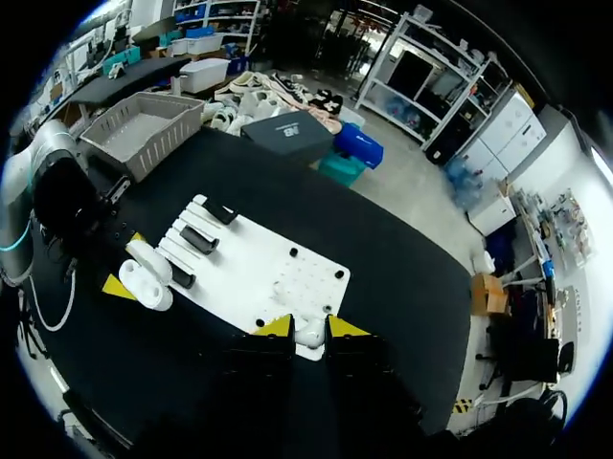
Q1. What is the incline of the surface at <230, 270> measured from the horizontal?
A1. 0 degrees.

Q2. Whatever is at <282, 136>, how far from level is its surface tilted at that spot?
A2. 6 degrees.

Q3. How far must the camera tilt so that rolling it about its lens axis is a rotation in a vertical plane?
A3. 57 degrees.

